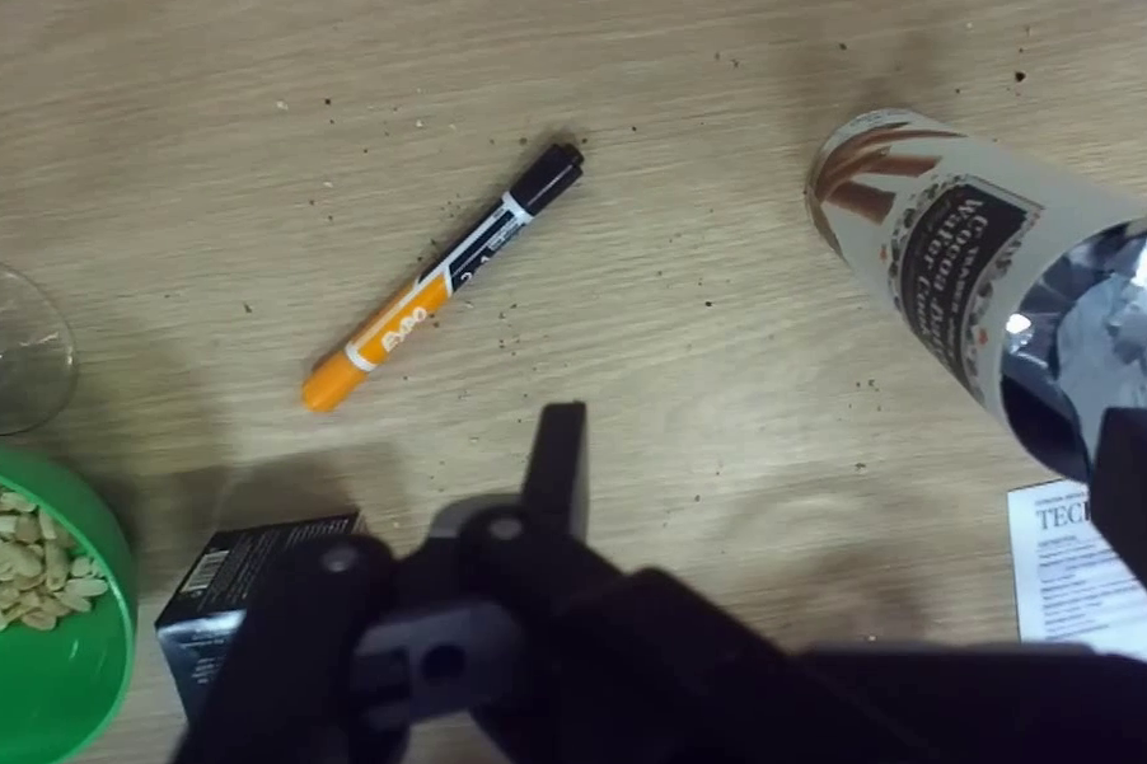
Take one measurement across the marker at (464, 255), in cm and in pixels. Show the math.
True size ≈ 15.7 cm
Opposite edges: (306, 405), (578, 149)
Size in pixels = √((578 - 306)² + (405 - 149)²) = 374 px
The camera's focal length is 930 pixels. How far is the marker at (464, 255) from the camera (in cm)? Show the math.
Distance from the camera = focal length · true size / size in pixels = 930 · 15.7 / 374 = 39.0 cm
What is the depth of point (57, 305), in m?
0.386
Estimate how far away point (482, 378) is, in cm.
40.8
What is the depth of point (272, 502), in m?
0.422
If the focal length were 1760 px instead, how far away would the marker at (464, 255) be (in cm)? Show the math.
Distance from the camera = focal length · true size / size in pixels = 1760 · 15.7 / 374 = 73.9 cm
